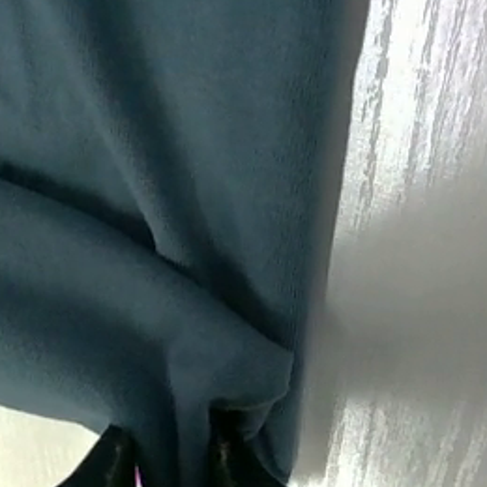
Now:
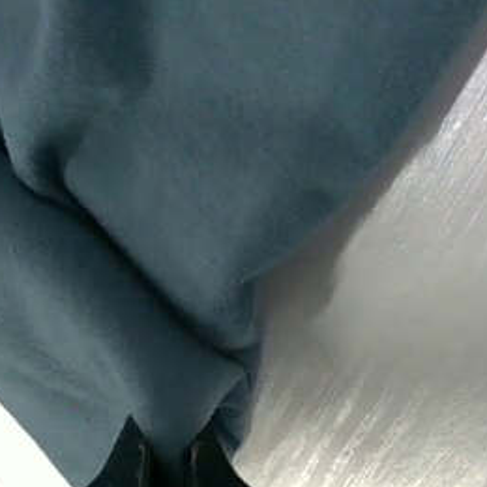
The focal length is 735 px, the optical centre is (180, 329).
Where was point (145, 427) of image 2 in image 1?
moved
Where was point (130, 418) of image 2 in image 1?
moved
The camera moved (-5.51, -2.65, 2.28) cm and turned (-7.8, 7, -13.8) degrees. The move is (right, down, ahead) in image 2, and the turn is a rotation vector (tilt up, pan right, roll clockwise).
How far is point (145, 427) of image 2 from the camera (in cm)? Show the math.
Match in image 1: it moved, so can't triangulate
Depth ≈ 13.6 cm
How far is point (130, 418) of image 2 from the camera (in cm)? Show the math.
Match in image 1: it moved, so can't triangulate
Depth ≈ 14.2 cm
